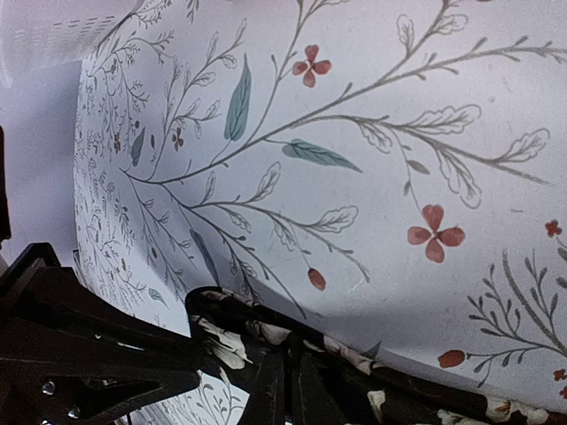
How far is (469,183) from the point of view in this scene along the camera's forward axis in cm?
6.2

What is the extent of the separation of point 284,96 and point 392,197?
0.162 feet

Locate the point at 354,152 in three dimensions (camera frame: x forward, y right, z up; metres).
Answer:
(0.083, 0.020, 0.016)

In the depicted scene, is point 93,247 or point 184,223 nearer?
point 184,223

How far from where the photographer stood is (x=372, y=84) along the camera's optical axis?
0.249ft

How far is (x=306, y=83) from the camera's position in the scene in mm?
90

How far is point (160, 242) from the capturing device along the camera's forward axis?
0.571 feet

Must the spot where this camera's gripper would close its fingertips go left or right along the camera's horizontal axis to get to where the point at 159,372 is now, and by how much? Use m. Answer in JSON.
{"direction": "left", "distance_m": 0.046}

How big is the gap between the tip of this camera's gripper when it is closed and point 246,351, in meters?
0.02

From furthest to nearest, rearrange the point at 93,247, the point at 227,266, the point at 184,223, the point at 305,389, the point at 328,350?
the point at 93,247 > the point at 184,223 > the point at 227,266 > the point at 328,350 > the point at 305,389

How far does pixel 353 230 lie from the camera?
8.6 centimetres

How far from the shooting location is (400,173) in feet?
0.24

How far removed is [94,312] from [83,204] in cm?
31.5

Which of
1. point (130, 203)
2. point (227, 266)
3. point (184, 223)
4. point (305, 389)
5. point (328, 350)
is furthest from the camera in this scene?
point (130, 203)

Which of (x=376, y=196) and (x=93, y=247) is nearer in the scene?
(x=376, y=196)

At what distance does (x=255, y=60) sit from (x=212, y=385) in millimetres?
175

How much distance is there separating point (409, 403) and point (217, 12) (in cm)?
16.7

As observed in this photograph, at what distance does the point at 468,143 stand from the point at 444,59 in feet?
0.07

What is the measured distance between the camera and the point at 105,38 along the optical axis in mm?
243

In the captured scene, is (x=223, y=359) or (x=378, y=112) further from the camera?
(x=223, y=359)

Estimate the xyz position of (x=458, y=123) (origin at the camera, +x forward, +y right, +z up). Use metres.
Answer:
(0.062, 0.042, 0.021)

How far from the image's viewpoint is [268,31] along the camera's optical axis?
9.8cm

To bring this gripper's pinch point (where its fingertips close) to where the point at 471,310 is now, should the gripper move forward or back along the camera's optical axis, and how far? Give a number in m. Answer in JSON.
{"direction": "back", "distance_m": 0.029}

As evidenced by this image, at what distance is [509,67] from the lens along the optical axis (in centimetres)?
5.1

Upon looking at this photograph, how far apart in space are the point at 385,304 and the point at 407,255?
16 millimetres

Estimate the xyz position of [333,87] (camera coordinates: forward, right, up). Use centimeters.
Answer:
(8.4, 1.4, 3.7)

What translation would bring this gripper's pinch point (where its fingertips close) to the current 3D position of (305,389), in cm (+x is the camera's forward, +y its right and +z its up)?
(-2.4, 0.4, 0.6)
